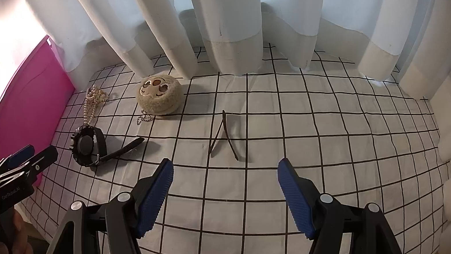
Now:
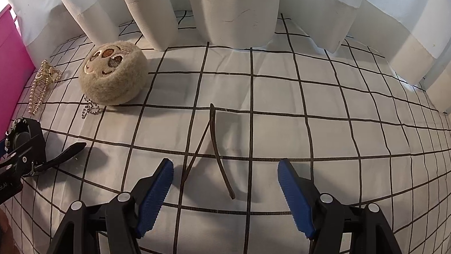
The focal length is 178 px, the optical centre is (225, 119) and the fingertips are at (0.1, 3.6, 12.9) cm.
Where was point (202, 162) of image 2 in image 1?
[219, 142]
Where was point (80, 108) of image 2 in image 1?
[134, 118]
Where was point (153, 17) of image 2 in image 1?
[183, 58]
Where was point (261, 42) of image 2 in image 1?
[252, 69]
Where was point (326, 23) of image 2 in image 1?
[296, 49]
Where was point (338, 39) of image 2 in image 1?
[305, 60]
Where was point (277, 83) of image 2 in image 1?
[263, 95]
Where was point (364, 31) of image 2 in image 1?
[334, 45]
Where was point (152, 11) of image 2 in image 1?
[182, 55]
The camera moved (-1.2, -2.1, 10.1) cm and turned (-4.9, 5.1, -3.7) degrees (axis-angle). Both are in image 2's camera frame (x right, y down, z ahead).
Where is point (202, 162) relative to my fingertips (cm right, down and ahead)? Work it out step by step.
Match in image 1: (219, 142)
Lens distortion: small
Without the rotation = (219, 142) rotated by (4.9, -5.1, 3.7) degrees = (202, 126)
Disparity in y = 126 - 162 = -36 px
Pixels from centre = 126 - 119 = 7 px
Depth = (focal length * move down - pixels from centre * move ahead) / disparity = (178 * (-2.1) - 7 * 10.1) / (-36) = (-373.8 - 70.7) / (-36) = -444.5 / (-36) = 12.3 cm
Right of the camera = (x - centre x) * depth / focal length = (202 - 225) * 12.3 / 178 = -1.6 cm
Down from the camera = (y - centre y) * depth / focal length = (162 - 119) * 12.3 / 178 = 3.0 cm
From the fingertips = (right, down, depth) - fingertips = (-1.6, 3.0, 12.3) - (0.1, 3.6, 12.9) = (-1.7, -0.6, -0.6) cm
Between the fingers? yes
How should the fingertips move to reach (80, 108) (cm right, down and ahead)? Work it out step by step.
Match in image 1: (134, 118)
Lens distortion: too large to triangulate
Depth ≈ 14.7 cm
Right of the camera ≈ -16.0 cm
Down from the camera ≈ -1.2 cm
From the fingertips = (right, down, depth) - fingertips = (-16.0, -1.2, 14.7) - (0.1, 3.6, 12.9) = (-16.1, -4.8, 1.8) cm
Between the fingers? no
